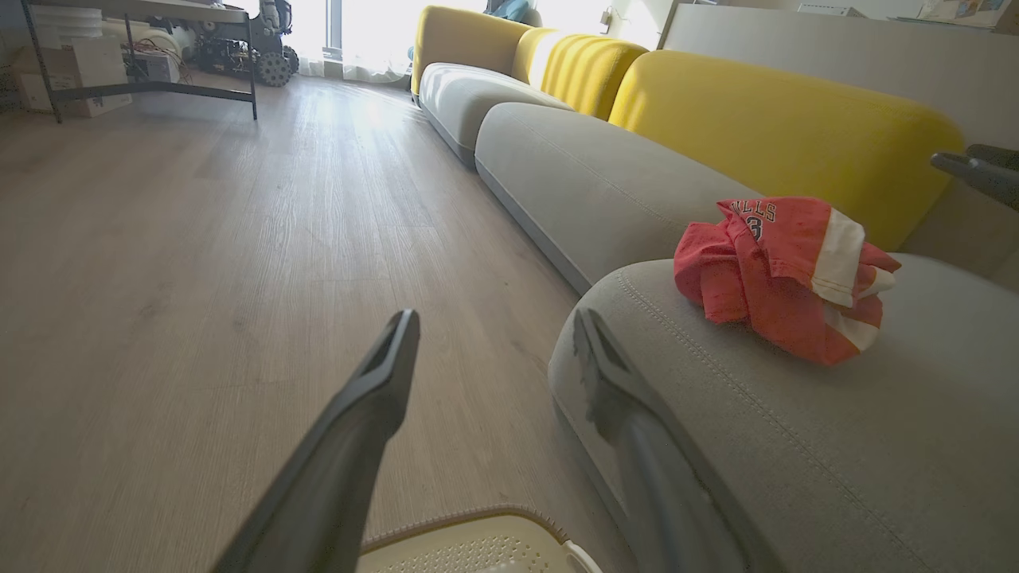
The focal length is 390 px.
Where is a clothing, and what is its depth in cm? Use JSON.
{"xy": [780, 270], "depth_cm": 37.6}
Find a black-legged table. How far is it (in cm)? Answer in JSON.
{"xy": [159, 87], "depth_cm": 178.9}
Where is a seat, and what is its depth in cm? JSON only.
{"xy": [797, 446], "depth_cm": 33.7}
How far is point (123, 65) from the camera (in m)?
1.708
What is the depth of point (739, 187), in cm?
104.8
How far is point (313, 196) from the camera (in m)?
1.345
